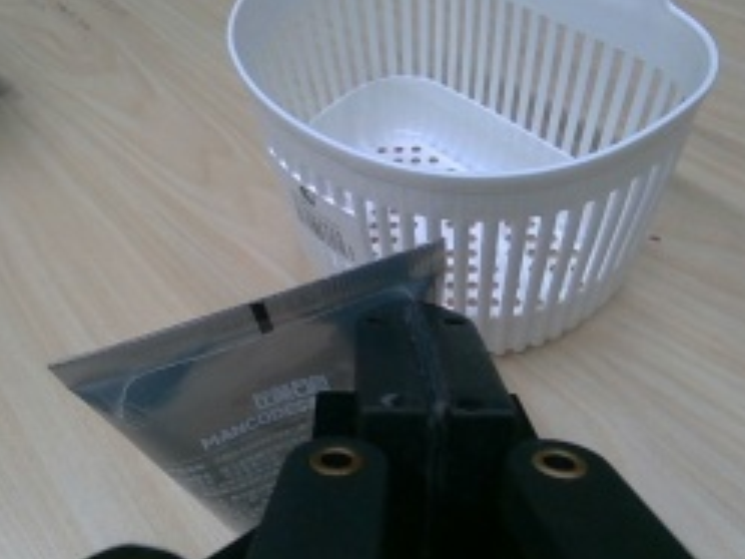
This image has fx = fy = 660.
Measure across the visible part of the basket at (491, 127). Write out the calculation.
True size: about 12.3 cm
Opposite edges: (268, 150), (680, 150)
Size in pixels = 680 - 268 = 412 px
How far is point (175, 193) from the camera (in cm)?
32.7
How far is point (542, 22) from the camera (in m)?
0.24
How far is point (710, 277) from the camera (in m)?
0.26
